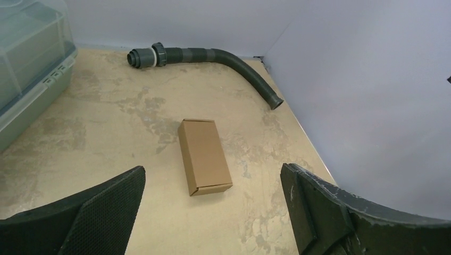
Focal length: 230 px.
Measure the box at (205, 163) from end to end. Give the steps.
Physical size ≈ 18.6 cm
Edge pixels: (198, 120), (211, 193)
Apparent size = √((211 - 198)² + (193 - 120)²) = 74 px
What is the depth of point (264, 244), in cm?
55.4
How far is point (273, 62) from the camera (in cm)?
103.1
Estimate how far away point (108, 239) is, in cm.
9.9
